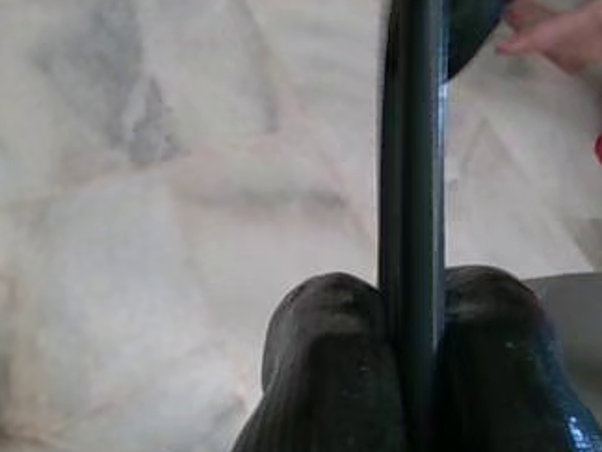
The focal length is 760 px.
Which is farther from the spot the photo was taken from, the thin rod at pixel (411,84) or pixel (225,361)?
Pixel (225,361)
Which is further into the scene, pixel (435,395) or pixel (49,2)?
Pixel (49,2)
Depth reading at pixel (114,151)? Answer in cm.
89.9 cm
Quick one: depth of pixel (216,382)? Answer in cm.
82.8 cm
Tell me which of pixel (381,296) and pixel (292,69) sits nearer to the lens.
Pixel (381,296)
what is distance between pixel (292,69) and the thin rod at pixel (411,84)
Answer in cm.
100.9 cm
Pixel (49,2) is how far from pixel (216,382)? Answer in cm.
50.7 cm
